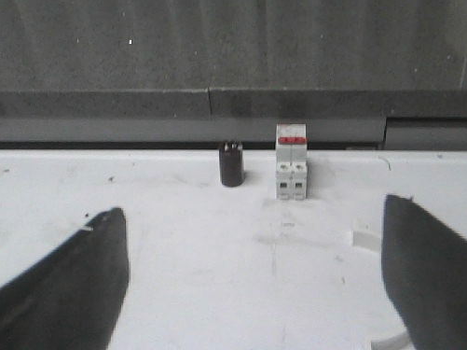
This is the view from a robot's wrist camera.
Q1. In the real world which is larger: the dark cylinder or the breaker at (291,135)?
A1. the breaker

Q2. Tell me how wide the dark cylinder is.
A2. about 0.027 metres

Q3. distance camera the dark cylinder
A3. about 0.543 metres

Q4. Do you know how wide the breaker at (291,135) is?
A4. about 0.034 metres

